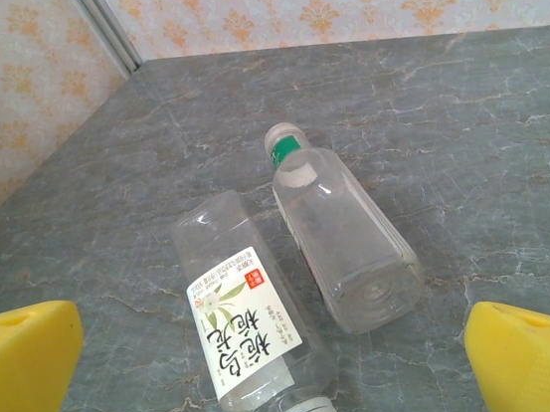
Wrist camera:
Operator: Would cropping away the right half of this picture keep the white-label bottle @ x=364, y=267 in view?
Robot: no
Operator: Suppose the flower-printed label @ x=245, y=325 is dragged straight away from the white-label bottle @ x=364, y=267. Which way does it move in the camera's view, right or left?
Robot: left
